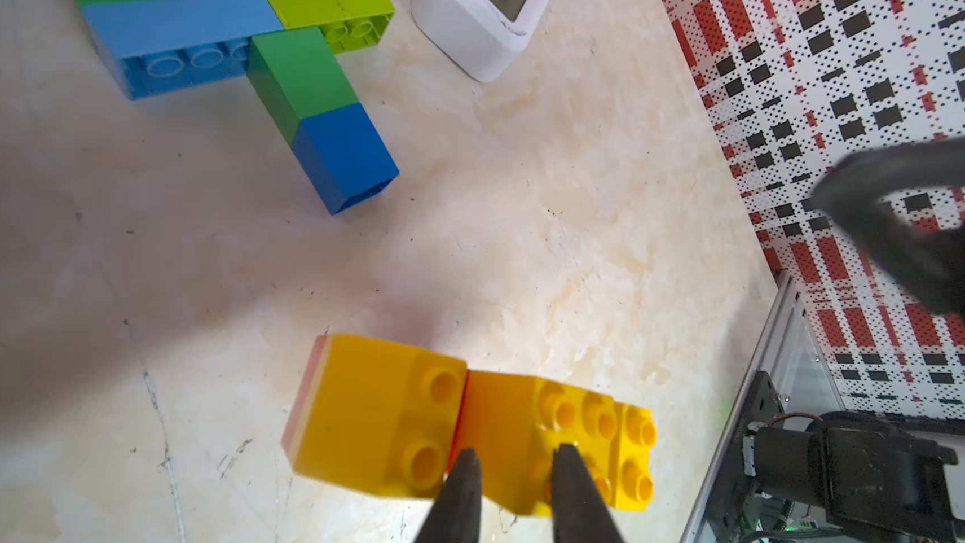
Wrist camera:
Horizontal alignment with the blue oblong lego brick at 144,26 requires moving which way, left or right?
Confirmed: left.
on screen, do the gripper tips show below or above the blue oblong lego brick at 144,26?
The gripper tips appear below the blue oblong lego brick at 144,26 in the image.
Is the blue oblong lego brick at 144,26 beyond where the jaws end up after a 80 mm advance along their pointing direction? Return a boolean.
True
